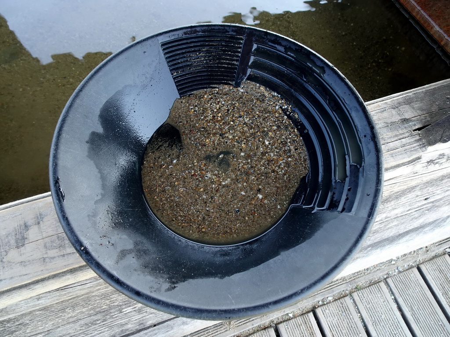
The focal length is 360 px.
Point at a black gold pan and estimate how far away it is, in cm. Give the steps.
Position in the image: (178, 259)
Edges: (50, 161), (380, 188)
Size in pixels = √((380 - 50)² + (188 - 161)²) = 331 px
True size ≈ 33.0 cm
Depth = focal length × true size / size in pixels = 360 × 33.0 / 331 = 35.9 cm
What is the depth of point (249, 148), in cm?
44.7
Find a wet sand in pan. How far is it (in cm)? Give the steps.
Position in the image: (224, 163)
Edges: (163, 223), (286, 103)
Size in pixels = √((286 - 163)² + (223 - 103)²) = 172 px
True size ≈ 20.7 cm
Depth = focal length × true size / size in pixels = 360 × 20.7 / 172 = 43.3 cm
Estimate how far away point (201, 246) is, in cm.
39.4
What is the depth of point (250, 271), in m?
0.33
